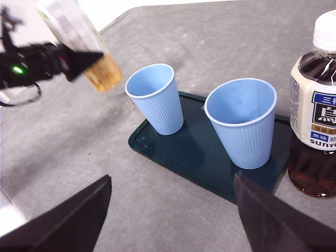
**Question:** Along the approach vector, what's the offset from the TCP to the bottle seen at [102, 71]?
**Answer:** Approximately 305 mm.

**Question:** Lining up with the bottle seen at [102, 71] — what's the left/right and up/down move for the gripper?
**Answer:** Needs 118 mm left and 12 mm up to point at the bottle seen at [102, 71].

